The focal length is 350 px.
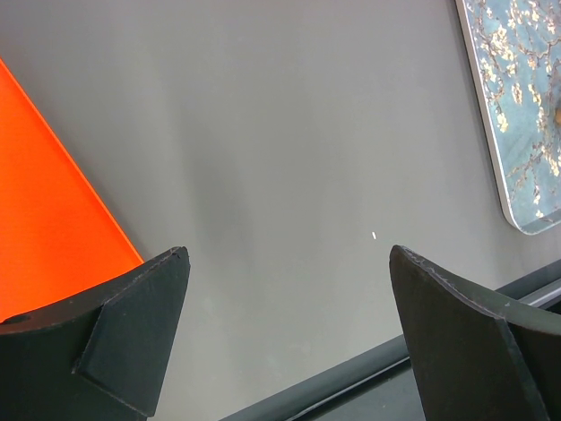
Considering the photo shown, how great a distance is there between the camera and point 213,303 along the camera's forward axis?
311 millimetres

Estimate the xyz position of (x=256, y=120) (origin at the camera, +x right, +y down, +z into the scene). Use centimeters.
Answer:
(-2.3, -8.6, 33.3)

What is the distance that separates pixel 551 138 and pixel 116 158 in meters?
0.58

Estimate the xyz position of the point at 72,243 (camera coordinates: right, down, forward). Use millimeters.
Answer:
(-159, 25, 267)

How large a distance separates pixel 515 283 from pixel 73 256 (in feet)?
1.73

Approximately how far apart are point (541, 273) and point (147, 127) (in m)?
0.56

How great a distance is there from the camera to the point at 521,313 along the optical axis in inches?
2.97

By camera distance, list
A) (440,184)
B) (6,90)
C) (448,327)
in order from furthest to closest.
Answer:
(440,184)
(6,90)
(448,327)

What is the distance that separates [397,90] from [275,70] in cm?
15.2

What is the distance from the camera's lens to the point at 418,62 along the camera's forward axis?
0.42 meters

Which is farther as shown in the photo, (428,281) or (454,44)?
(454,44)

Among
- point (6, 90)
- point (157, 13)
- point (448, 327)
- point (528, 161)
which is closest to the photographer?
point (448, 327)

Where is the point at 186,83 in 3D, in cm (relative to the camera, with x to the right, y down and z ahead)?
(-8.3, -11.2, 30.9)

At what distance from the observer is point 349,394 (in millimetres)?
362

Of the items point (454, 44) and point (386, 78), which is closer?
point (386, 78)

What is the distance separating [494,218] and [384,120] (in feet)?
0.69

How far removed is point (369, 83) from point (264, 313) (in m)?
0.27

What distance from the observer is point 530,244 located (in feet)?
1.60

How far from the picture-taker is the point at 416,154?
40.9cm

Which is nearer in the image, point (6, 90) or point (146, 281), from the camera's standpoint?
point (146, 281)

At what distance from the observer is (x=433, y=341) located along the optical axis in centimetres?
10.3

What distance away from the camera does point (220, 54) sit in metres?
0.32

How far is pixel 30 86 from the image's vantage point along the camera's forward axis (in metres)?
0.26
